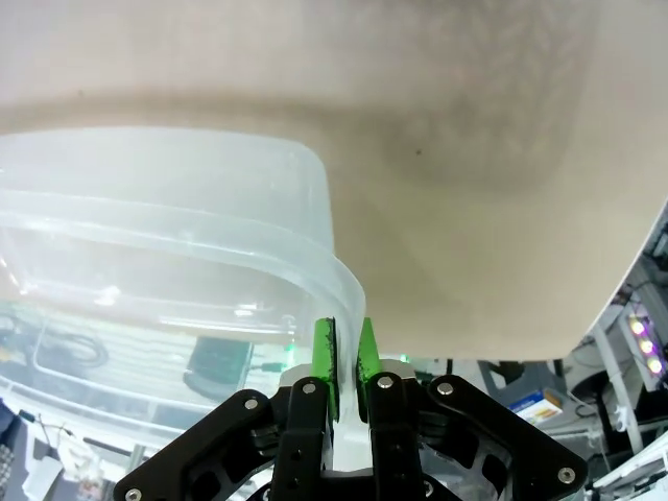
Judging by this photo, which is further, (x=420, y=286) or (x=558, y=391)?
(x=558, y=391)

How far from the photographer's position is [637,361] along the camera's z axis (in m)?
1.337

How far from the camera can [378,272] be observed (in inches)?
9.47

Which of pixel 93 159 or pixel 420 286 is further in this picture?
pixel 420 286

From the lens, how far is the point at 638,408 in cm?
128.7

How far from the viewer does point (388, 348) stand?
0.294 metres

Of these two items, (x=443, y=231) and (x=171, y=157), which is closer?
(x=171, y=157)

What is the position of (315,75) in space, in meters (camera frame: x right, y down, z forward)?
(-0.009, -0.085, 0.162)

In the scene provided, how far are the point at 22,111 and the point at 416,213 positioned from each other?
262 mm

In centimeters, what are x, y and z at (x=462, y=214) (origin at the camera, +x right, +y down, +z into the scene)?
(7.3, -2.5, 20.6)

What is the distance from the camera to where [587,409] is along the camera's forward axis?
187.5 cm

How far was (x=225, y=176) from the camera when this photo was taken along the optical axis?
19.1 cm

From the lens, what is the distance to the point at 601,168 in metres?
0.174

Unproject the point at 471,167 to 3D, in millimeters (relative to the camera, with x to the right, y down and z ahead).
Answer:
(72, -48, 186)

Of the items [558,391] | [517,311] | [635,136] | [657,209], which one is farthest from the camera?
[558,391]

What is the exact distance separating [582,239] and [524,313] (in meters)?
0.075

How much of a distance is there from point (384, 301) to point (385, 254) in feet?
0.137

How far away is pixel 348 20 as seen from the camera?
0.470ft

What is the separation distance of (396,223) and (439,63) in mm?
94

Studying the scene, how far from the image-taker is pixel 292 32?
14.8 cm

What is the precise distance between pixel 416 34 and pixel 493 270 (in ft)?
0.503

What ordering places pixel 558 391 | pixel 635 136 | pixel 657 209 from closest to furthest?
pixel 635 136 → pixel 657 209 → pixel 558 391

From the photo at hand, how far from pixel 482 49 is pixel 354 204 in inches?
4.20
